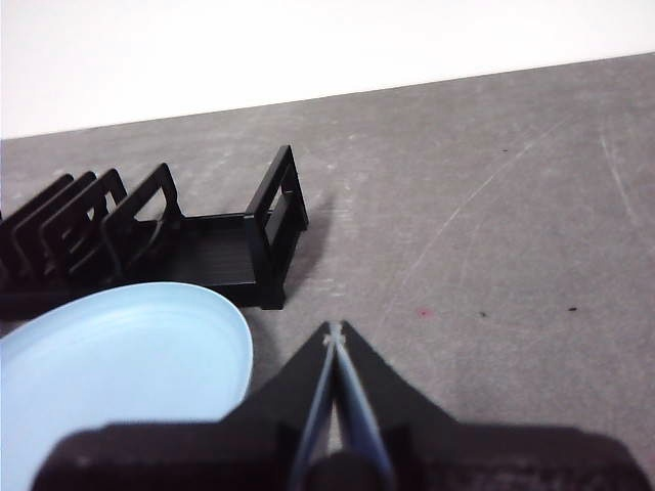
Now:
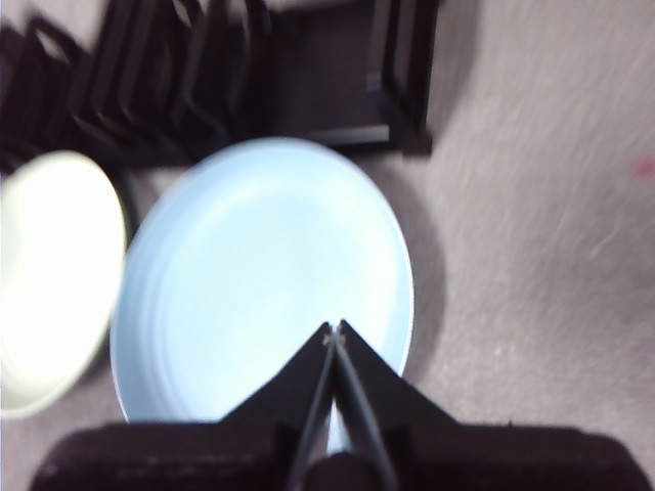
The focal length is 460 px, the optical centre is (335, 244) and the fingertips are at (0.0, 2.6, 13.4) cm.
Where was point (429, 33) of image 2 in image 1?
[291, 243]
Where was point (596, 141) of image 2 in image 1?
[393, 299]
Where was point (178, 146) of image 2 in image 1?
[67, 289]
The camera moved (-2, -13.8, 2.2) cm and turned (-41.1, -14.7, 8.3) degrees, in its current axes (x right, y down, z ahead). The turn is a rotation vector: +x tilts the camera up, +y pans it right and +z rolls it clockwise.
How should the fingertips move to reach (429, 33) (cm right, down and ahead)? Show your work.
Match in image 1: (291, 243)
Lens distortion: small
Without the rotation = (291, 243) rotated by (41.1, 14.7, -8.3) degrees = (390, -163)
Parallax in y = -163 - 33 = -196 px
Pixels from centre = -163 - 244 = -407 px
Depth = (focal length * move down - pixels from centre * move ahead) / parallax = (460 * (-13.8) - (-407) * 2.2) / (-196) = (-6348 - (-895.4)) / (-196) = -5452.6 / (-196) = 27.8 cm
Right of the camera = (x - centre x) * depth / focal length = (429 - 335) * 27.8 / 460 = 5.7 cm
Down from the camera = (y - centre y) * depth / focal length = (33 - 244) * 27.8 / 460 = -12.8 cm
From the fingertips = (right, down, depth) - fingertips = (5.7, -12.8, 27.8) - (0.0, 2.6, 13.4) = (5.7, -15.4, 14.4) cm
Between the fingers? no
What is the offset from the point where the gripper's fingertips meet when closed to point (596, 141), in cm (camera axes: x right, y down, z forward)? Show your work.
Match in image 1: (393, 299)
Lens distortion: small
Without the rotation = (393, 299) rotated by (41.1, 14.7, -8.3) degrees = (533, -106)
Parallax in y = -106 - 141 = -247 px
Pixels from centre = -106 - 244 = -350 px
Depth = (focal length * move down - pixels from centre * move ahead) / parallax = (460 * (-13.8) - (-350) * 2.2) / (-247) = (-6348 - (-770)) / (-247) = -5578 / (-247) = 22.6 cm
Right of the camera = (x - centre x) * depth / focal length = (596 - 335) * 22.6 / 460 = 12.8 cm
Down from the camera = (y - centre y) * depth / focal length = (141 - 244) * 22.6 / 460 = -5.1 cm
From the fingertips = (right, down, depth) - fingertips = (12.8, -5.1, 22.6) - (0.0, 2.6, 13.4) = (12.8, -7.7, 9.2) cm
Between the fingers? no
